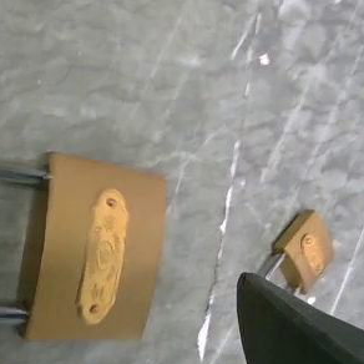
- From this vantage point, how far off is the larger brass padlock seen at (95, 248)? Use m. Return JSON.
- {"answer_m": 0.172}
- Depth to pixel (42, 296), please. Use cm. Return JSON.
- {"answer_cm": 16.1}
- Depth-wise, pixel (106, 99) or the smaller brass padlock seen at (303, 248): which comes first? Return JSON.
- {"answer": "pixel (106, 99)"}
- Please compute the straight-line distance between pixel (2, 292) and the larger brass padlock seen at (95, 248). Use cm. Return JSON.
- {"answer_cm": 3.8}
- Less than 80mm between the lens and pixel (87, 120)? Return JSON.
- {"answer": false}
